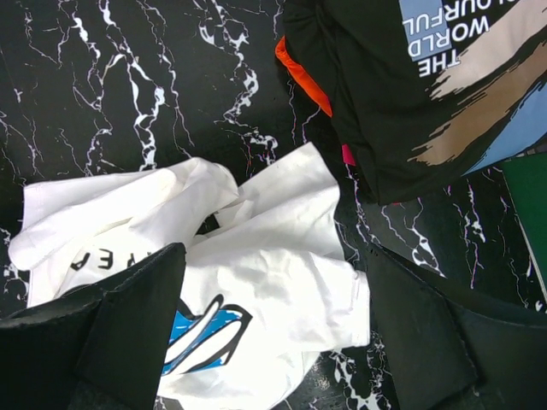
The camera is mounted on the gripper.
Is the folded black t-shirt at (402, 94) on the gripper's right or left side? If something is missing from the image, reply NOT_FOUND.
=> right
